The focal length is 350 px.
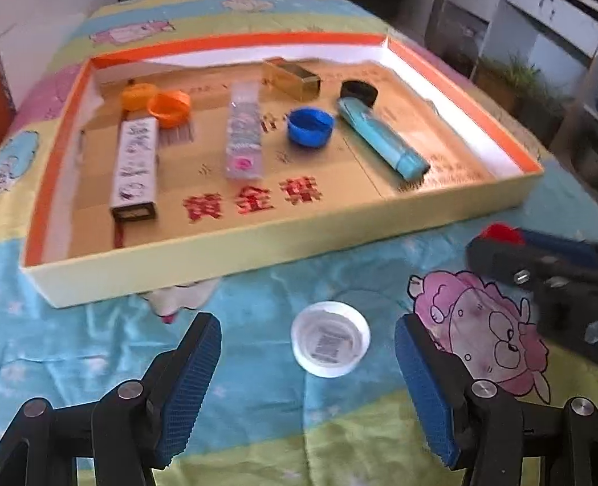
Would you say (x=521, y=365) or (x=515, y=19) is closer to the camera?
(x=521, y=365)

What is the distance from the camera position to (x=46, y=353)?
122 millimetres

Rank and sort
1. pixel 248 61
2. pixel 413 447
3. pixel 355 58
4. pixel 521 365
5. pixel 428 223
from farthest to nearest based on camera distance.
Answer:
pixel 355 58
pixel 248 61
pixel 428 223
pixel 521 365
pixel 413 447

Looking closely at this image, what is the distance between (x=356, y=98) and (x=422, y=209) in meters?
0.121

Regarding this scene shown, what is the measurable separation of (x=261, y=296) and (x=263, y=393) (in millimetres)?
44

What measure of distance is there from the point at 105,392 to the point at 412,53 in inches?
13.88

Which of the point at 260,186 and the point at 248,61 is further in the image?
the point at 248,61

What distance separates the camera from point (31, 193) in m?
0.177

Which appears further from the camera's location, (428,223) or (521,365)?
(428,223)

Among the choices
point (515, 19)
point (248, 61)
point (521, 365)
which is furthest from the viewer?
point (515, 19)

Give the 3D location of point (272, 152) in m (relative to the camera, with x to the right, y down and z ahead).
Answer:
(-0.017, -0.057, 0.215)

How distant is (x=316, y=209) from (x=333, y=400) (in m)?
0.101

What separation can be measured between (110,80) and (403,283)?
0.957ft

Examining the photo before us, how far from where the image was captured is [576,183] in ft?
0.822

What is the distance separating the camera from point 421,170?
0.689ft

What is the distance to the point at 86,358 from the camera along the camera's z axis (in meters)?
0.125

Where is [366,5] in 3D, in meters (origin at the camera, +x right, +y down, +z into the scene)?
(0.453, -1.617, 1.975)

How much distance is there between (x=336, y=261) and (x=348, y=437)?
3.26 inches

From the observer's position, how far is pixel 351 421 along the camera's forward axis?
124 mm

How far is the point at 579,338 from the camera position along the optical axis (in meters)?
0.072

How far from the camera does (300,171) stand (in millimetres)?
208

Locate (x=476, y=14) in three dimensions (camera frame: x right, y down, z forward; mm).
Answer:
(769, -990, 1152)

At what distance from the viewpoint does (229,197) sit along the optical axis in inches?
7.45
